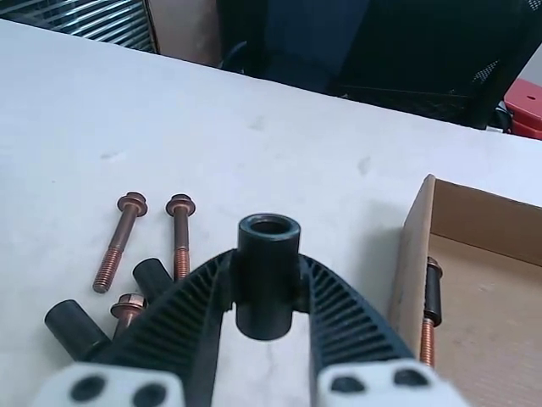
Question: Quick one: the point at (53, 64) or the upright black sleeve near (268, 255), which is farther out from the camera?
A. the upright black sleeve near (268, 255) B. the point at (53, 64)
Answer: B.

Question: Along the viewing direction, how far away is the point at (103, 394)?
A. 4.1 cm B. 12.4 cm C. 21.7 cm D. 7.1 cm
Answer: D.

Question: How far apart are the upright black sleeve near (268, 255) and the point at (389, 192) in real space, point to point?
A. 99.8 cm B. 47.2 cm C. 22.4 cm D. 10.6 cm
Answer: C.

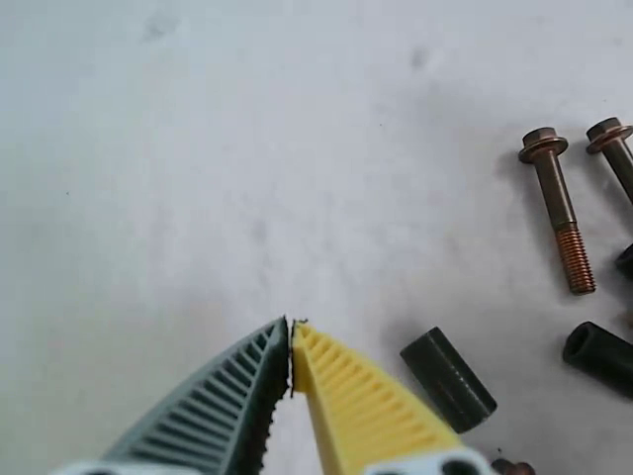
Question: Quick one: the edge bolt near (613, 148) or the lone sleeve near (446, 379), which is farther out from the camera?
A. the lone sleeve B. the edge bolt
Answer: B.

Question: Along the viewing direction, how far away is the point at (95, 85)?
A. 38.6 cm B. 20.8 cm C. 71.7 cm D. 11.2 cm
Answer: B.

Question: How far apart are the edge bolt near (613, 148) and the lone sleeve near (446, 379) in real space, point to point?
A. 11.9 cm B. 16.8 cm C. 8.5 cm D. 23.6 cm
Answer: A.

